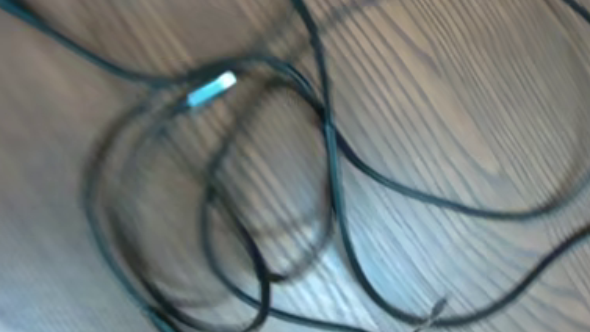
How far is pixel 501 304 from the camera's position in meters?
0.31

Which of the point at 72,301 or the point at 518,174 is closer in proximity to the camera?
the point at 72,301

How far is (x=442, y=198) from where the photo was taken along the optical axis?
312 mm

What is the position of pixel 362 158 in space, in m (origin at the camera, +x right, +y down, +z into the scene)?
(0.041, -0.004, 0.308)

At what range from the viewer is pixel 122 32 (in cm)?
29.8

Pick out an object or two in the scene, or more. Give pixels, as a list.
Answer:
- cables [334,158]

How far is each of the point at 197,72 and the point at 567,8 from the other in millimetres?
242

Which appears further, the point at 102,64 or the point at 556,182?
the point at 556,182

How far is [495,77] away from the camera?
319 mm

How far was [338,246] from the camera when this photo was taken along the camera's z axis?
0.30 metres

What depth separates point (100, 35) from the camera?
0.30 metres

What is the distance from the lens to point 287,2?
0.31 metres

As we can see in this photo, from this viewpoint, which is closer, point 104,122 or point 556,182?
point 104,122

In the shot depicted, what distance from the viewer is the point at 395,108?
1.022 ft

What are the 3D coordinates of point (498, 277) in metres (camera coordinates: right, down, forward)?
(0.131, 0.072, 0.315)

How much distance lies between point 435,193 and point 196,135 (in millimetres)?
149

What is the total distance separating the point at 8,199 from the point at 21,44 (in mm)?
85

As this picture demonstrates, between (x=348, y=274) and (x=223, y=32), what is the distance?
161 mm
